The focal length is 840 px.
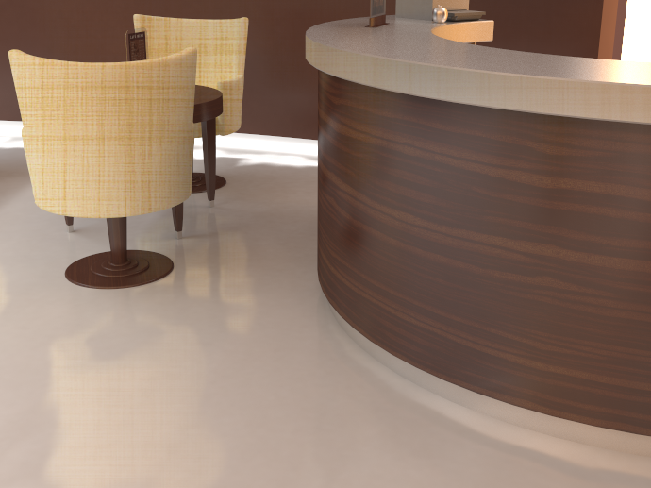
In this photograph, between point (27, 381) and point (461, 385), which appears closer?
point (461, 385)

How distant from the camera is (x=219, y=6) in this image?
5995 mm

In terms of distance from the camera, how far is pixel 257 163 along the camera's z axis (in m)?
5.79

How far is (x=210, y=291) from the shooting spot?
364cm

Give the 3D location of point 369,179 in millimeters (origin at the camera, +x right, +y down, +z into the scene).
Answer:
(148, -217, 2814)

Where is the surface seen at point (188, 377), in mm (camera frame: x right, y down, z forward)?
(-470, 456, 2919)

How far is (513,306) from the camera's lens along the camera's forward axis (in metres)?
2.47

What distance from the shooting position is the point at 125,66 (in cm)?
323

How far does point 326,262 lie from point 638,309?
133 cm

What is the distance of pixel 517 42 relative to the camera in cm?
511

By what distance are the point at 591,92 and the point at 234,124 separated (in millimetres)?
3200

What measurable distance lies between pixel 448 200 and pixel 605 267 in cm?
50

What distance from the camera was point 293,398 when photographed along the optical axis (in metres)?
2.78

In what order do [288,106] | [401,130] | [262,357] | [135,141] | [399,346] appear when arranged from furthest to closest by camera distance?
1. [288,106]
2. [135,141]
3. [262,357]
4. [399,346]
5. [401,130]

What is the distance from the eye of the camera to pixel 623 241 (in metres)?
2.25

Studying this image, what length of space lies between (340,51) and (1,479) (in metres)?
1.64

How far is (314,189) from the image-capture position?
519 centimetres

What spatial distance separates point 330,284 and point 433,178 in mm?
854

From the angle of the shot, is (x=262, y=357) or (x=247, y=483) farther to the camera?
(x=262, y=357)

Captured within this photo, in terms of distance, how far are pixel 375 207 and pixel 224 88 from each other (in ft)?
7.65

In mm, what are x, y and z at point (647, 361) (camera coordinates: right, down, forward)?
(905, 329, 2327)

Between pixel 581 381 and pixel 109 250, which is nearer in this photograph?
pixel 581 381

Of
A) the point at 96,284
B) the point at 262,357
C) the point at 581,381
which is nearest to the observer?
the point at 581,381
